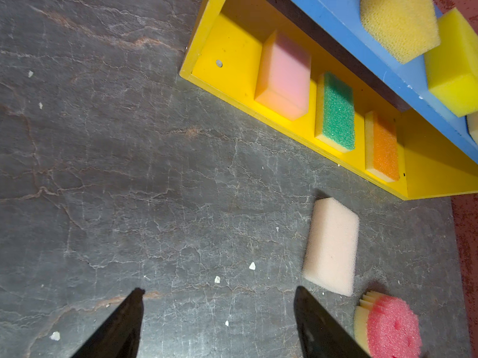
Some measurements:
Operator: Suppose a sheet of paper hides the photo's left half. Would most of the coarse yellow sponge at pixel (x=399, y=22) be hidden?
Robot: no
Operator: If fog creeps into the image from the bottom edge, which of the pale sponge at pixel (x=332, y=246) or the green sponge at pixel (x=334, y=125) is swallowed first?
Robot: the pale sponge
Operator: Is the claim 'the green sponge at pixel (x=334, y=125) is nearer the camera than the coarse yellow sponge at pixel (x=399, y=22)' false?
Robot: yes
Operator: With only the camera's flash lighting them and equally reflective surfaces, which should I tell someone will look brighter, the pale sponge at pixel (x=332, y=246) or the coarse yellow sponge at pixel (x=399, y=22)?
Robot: the coarse yellow sponge
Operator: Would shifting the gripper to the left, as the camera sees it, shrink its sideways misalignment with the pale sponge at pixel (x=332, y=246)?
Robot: no
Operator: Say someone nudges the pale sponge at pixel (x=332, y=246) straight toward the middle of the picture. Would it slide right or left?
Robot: left
